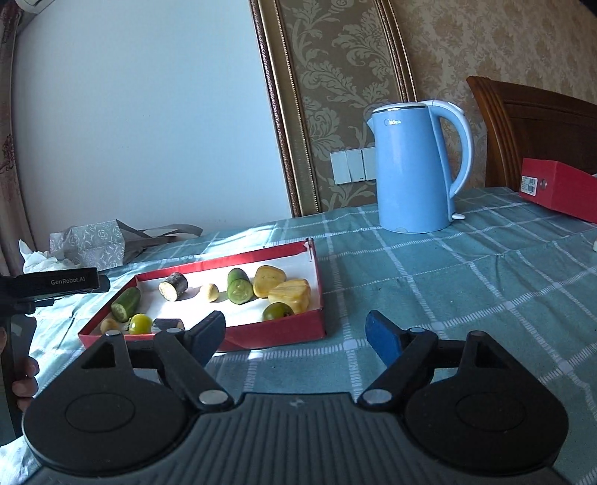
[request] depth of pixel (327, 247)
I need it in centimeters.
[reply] 47.8 cm
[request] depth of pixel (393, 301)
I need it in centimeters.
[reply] 29.4 cm
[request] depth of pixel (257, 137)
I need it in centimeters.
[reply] 75.9 cm
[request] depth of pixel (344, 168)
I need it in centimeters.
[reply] 73.5 cm
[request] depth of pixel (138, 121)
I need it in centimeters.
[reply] 75.7 cm
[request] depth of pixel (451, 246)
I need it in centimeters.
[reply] 38.9 cm
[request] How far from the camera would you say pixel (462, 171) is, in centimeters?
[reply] 41.1 cm
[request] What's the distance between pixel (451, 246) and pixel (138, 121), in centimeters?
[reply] 95.3 cm
